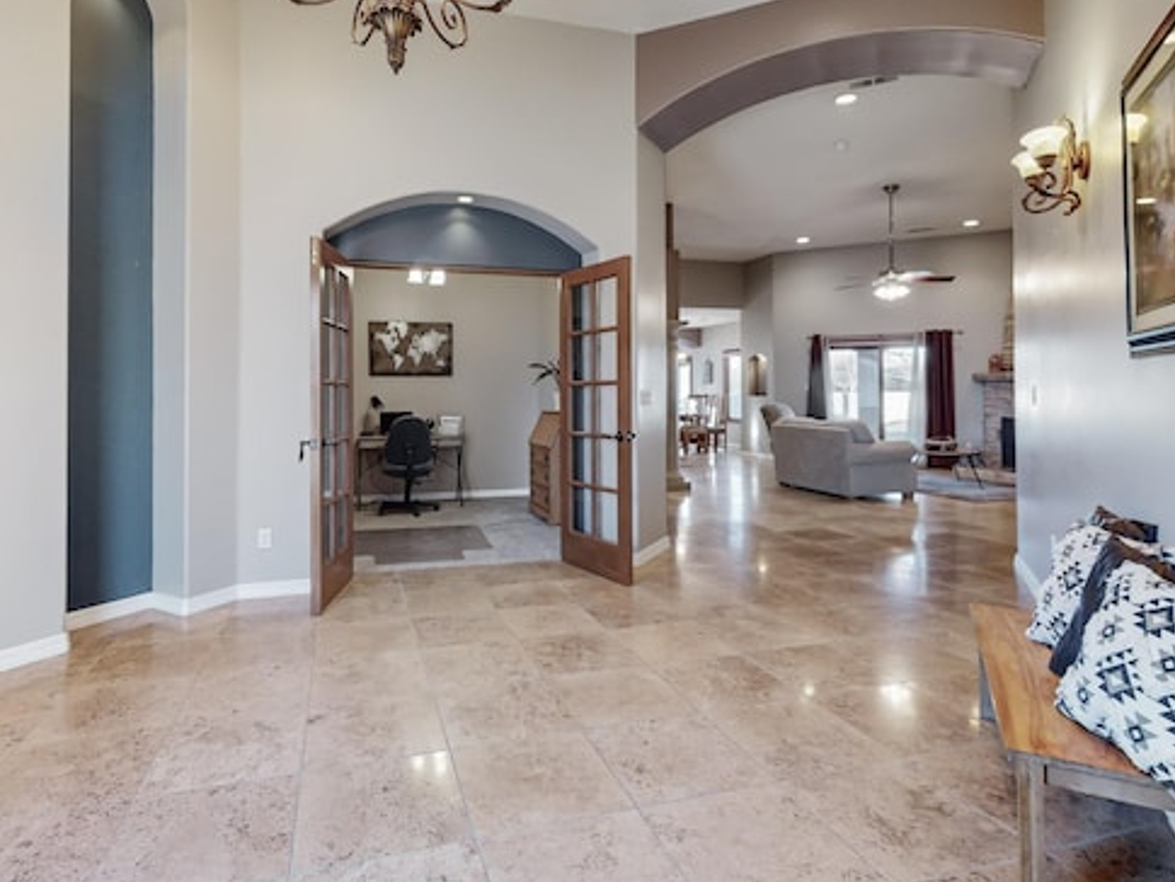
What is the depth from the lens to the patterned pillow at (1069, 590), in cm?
215.4
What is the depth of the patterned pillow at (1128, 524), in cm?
218.2
